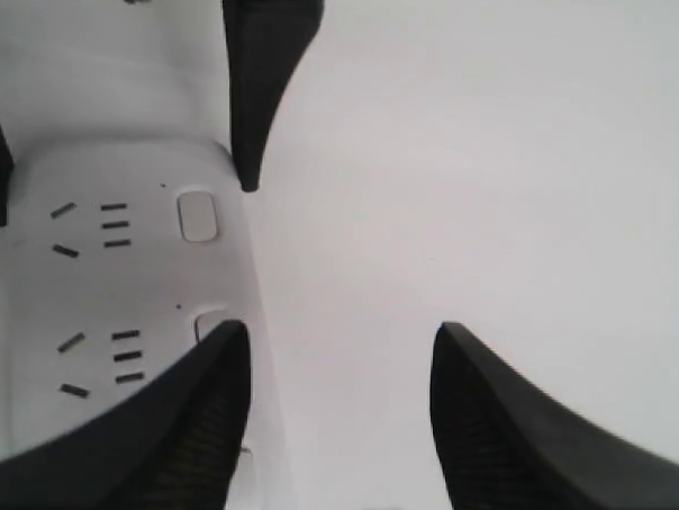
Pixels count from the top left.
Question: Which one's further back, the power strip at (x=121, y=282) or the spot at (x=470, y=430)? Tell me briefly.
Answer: The power strip at (x=121, y=282) is the farther one.

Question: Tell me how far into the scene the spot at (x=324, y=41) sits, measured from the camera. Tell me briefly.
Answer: 0.241 meters, roughly.

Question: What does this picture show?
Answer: A white power strip with sockets and light-coloured switches lies on a plain pale surface, with dark gripper fingers reaching in from the edges.

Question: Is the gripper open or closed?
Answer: The gripper is open.

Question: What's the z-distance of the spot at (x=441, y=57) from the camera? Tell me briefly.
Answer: Its depth is about 0.252 meters.

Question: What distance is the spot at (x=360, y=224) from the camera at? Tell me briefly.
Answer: Its depth is about 0.217 meters.

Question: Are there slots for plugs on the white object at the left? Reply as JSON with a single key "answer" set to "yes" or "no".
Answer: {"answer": "yes"}

